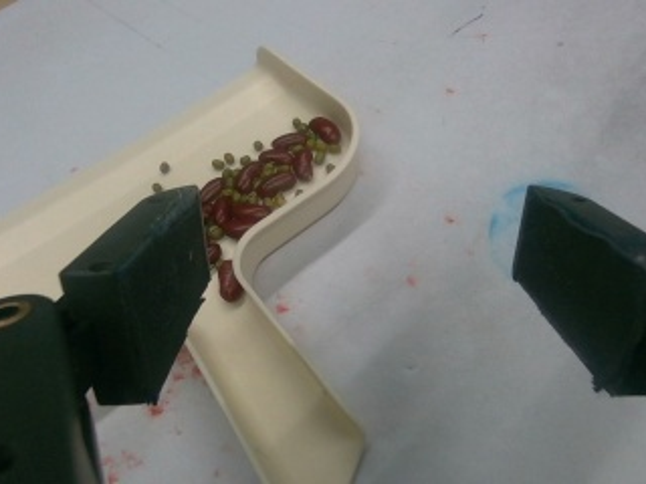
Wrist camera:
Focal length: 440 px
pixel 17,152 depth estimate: 22.8 cm
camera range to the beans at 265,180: 18.0 cm
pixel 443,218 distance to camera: 16.1 cm
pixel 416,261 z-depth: 15.4 cm
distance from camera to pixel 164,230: 8.8 cm
